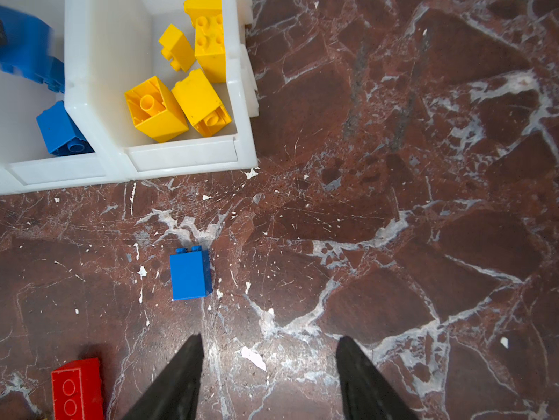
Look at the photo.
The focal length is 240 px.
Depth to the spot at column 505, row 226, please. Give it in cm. 20.1
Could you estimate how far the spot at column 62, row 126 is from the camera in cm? 21.2
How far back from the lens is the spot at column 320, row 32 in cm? 23.0
